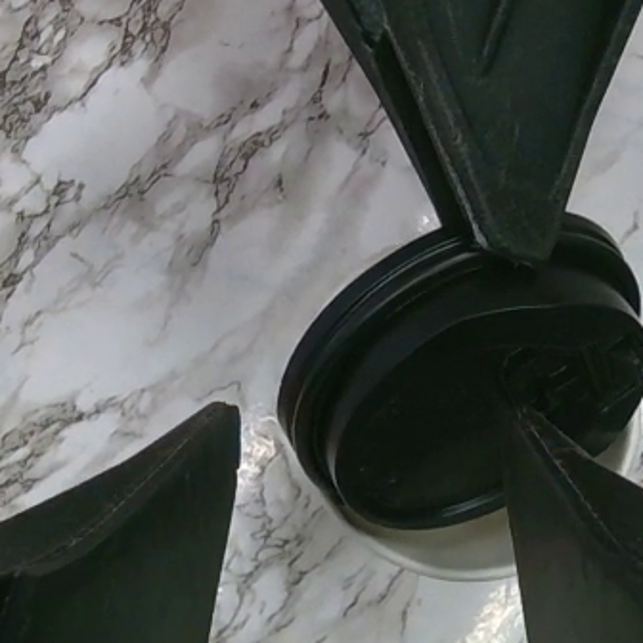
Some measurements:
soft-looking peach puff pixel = not in this picture
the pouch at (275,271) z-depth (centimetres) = no pouch visible
